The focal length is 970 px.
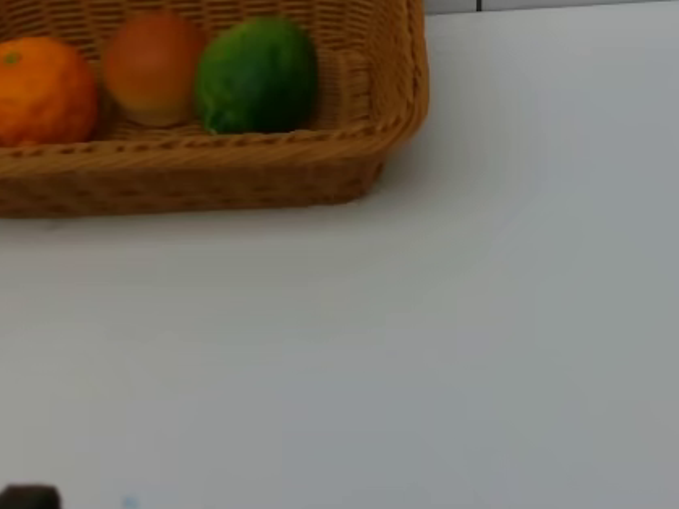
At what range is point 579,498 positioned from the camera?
0.408 meters

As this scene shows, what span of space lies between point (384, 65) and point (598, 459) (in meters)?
0.272

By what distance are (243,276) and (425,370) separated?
11.7cm

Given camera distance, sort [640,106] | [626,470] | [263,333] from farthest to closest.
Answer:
[640,106]
[263,333]
[626,470]

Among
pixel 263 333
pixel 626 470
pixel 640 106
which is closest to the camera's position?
pixel 626 470

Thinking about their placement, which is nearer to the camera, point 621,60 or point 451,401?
point 451,401

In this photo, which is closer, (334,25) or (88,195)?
(88,195)

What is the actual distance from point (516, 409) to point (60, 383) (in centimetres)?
22.0

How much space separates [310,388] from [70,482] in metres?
0.115

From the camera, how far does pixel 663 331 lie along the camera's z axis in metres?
0.464

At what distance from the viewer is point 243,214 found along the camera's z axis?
1.817 feet

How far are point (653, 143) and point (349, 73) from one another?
19.2 cm

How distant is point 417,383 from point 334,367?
0.042m

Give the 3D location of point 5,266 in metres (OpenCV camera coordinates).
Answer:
(-0.182, 0.007, 0.545)

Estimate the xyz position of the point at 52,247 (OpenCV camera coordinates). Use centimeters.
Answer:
(-15.9, -0.4, 55.2)

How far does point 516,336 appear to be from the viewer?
0.472 m

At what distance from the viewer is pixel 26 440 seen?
0.462 m

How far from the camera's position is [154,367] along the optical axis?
48.4 centimetres

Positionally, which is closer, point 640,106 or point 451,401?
point 451,401

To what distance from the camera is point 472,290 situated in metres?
0.496

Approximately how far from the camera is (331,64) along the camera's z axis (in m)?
0.631

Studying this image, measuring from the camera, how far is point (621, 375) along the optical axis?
0.449 metres

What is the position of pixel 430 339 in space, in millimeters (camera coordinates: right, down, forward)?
(45, 42, 477)
